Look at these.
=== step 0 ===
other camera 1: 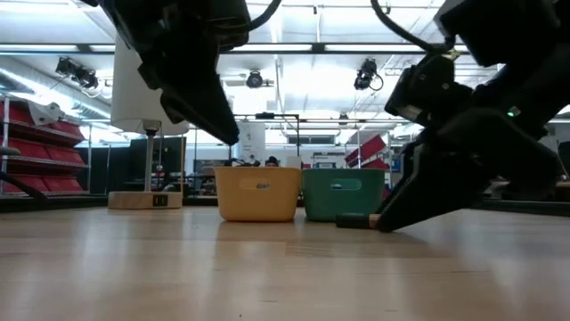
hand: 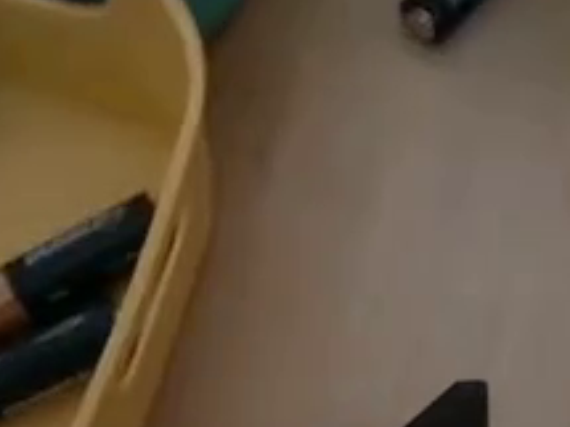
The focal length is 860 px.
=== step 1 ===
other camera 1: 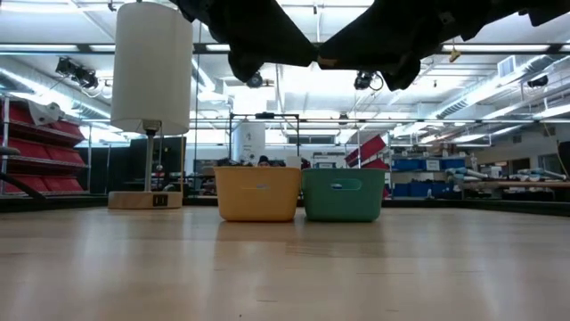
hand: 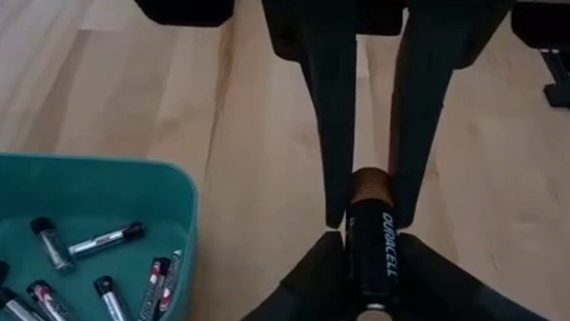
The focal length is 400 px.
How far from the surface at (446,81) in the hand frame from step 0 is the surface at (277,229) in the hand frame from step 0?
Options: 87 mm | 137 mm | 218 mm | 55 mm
55 mm

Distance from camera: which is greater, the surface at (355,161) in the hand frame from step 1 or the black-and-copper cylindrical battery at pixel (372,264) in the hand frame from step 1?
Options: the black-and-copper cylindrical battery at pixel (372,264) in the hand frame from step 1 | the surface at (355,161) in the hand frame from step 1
the surface at (355,161) in the hand frame from step 1

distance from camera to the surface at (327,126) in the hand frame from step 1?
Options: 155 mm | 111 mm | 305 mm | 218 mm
111 mm

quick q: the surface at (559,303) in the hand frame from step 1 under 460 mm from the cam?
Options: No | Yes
Yes

